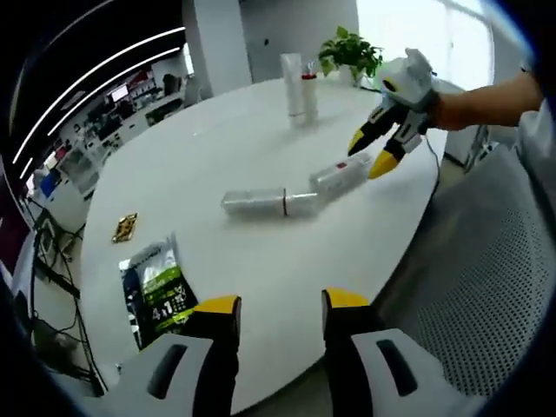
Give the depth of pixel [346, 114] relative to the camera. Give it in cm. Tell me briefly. Estimated at 47.2 cm.
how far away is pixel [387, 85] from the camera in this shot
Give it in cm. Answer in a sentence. That's 17.4 cm.
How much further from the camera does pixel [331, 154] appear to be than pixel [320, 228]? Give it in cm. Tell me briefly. Just about 10.7 cm.
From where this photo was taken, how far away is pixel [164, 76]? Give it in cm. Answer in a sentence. The depth is 234.7 cm.
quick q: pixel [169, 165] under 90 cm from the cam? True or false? True
